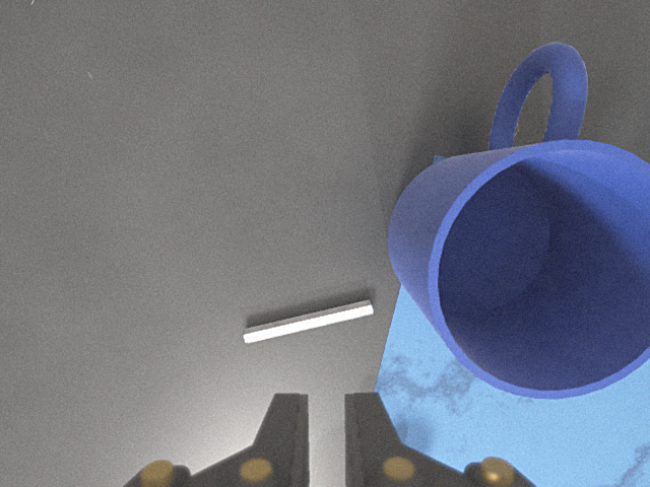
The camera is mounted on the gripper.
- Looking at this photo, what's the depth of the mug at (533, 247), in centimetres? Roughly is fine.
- 21 cm
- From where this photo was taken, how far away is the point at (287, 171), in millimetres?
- 204 mm
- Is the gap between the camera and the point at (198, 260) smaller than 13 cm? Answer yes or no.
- No
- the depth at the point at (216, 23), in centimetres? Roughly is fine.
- 19 cm
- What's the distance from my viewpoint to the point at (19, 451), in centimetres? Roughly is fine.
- 23 cm
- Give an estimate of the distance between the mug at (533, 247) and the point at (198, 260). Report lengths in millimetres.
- 168 mm
